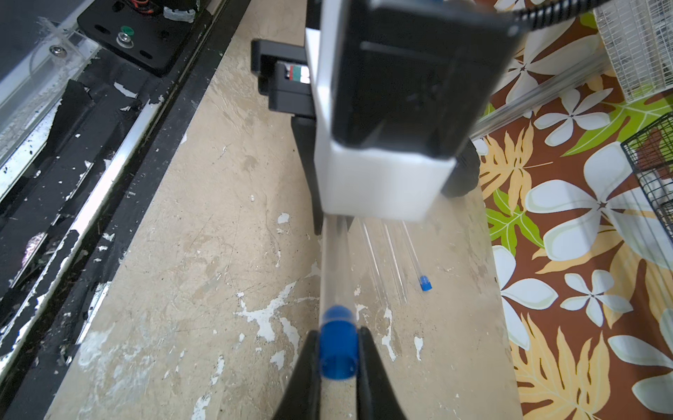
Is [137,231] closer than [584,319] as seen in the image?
Yes

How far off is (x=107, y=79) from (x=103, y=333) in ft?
0.689

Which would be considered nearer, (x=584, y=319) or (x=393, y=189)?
(x=393, y=189)

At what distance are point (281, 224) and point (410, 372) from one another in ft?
0.880

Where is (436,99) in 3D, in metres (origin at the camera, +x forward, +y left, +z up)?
(0.044, -0.019, 0.019)

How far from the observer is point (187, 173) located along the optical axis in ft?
0.794

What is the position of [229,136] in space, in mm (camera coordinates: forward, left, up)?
(280, 126, 80)

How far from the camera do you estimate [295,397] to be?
0.062m

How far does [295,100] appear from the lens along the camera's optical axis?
0.116 meters

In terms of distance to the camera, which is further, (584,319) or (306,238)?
(584,319)

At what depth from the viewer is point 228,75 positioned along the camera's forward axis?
11.97 inches

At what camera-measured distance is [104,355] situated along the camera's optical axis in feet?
0.566

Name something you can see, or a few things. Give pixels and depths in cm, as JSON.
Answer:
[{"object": "blue stopper", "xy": [339, 349], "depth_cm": 7.8}]

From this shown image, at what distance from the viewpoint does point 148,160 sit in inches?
8.94

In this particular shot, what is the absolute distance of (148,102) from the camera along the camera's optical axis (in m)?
0.238

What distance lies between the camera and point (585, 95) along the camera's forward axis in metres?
0.571

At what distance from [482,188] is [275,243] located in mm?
682

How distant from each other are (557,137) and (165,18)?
824 millimetres
